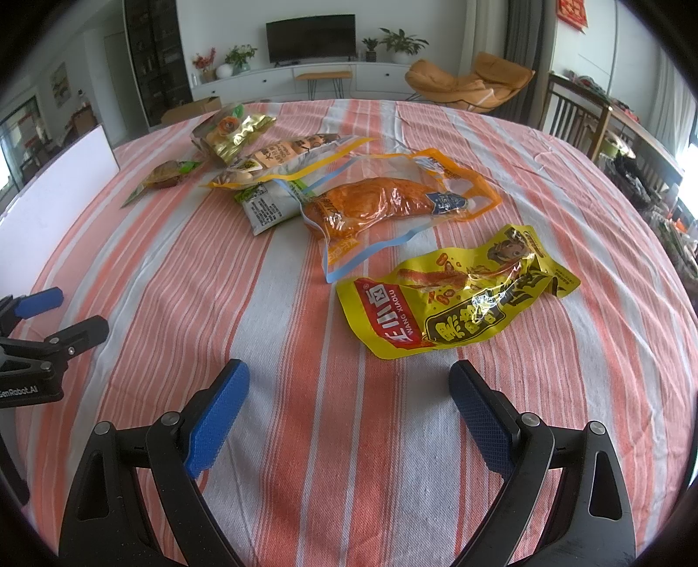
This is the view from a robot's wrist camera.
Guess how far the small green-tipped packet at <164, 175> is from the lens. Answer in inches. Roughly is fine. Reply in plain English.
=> Along the camera's viewing axis, the small green-tipped packet at <164, 175> is 9 inches out.
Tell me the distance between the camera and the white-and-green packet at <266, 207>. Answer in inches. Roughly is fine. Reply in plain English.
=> From the viewpoint of this photo, the white-and-green packet at <266, 207> is 7 inches away.
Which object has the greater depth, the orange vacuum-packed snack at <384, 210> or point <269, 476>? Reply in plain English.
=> Between the orange vacuum-packed snack at <384, 210> and point <269, 476>, the more distant from the lens is the orange vacuum-packed snack at <384, 210>.
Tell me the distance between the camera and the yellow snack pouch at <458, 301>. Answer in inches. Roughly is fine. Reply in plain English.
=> From where the picture was taken, the yellow snack pouch at <458, 301> is about 5 inches away.
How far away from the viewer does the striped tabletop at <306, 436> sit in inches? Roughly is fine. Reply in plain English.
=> The camera depth at the striped tabletop at <306, 436> is 4 inches.
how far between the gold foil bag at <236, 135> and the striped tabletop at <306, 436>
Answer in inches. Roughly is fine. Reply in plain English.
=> The straight-line distance between the gold foil bag at <236, 135> and the striped tabletop at <306, 436> is 10 inches.
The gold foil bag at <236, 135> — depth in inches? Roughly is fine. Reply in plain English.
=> The range from the camera to the gold foil bag at <236, 135> is 9 inches.
